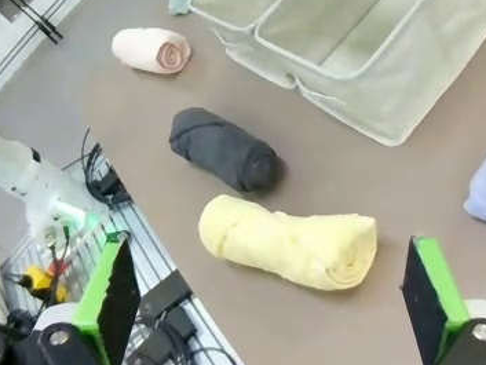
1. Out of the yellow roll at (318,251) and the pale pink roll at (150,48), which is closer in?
The yellow roll
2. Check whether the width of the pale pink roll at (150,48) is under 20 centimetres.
Yep
